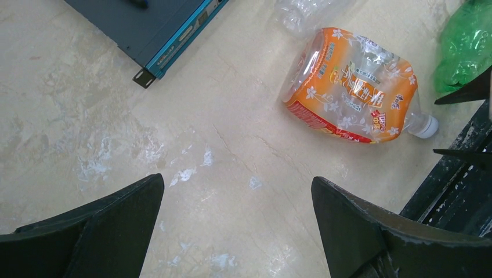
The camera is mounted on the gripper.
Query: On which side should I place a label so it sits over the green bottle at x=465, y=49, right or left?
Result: right
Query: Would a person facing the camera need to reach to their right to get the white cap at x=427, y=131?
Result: no
